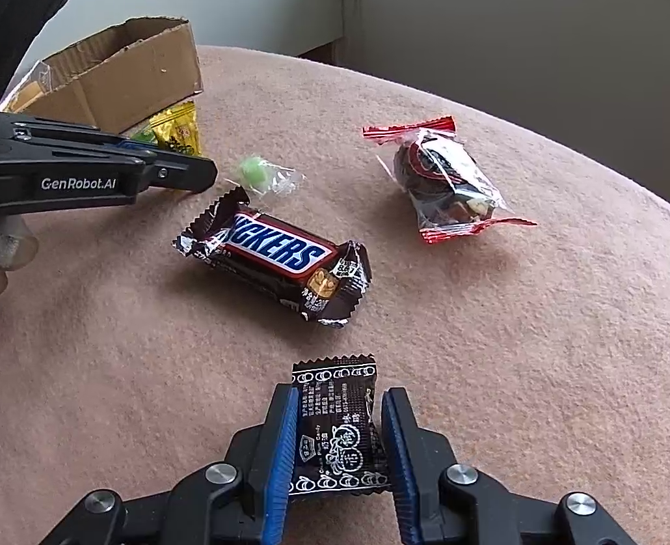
hey which is further back, the spot at (535,73) or the spot at (331,211) The spot at (535,73)
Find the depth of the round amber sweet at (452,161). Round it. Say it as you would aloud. Not found
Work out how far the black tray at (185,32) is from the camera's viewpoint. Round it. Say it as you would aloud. Not visible
Can you tell how far the black sweet at (338,429) is from the camera? Round it. Say it as you would aloud. Eleven centimetres
